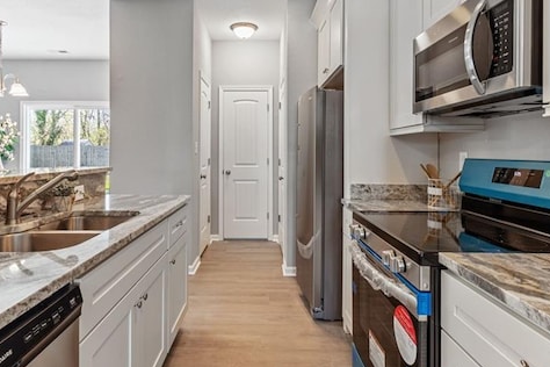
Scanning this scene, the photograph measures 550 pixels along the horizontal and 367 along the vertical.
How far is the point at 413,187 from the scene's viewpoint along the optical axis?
2.28m

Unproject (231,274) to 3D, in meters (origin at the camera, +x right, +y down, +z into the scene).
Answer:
(-0.45, 0.92, 3.72)

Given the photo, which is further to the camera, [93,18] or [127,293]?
[93,18]

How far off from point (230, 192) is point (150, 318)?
11.6 ft

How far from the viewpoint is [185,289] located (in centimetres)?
241

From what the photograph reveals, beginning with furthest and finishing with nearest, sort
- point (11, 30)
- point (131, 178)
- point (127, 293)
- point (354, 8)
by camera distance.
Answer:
point (11, 30) → point (131, 178) → point (354, 8) → point (127, 293)

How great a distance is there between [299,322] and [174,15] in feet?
10.2

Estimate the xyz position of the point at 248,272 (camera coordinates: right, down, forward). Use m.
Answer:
(-0.28, 0.92, 3.81)

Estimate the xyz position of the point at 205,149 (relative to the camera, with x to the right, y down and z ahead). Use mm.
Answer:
(-892, -443, 4576)

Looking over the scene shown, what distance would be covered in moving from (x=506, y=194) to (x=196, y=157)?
9.69ft

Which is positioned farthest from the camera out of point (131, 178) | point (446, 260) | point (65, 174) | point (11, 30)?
point (11, 30)

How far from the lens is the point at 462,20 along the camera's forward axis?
4.69 feet

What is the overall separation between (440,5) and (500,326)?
1.42 m

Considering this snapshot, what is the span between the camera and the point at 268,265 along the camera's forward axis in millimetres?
4049

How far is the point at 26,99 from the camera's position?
6035 mm

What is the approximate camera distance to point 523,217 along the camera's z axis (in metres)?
1.51

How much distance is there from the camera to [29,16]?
13.4 ft

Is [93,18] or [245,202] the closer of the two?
[93,18]

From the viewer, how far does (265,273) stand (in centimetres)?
378

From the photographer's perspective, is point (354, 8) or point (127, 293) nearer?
point (127, 293)

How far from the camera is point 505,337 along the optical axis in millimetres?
864

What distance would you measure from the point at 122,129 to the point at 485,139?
3.17m

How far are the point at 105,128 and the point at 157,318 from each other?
5.47 meters
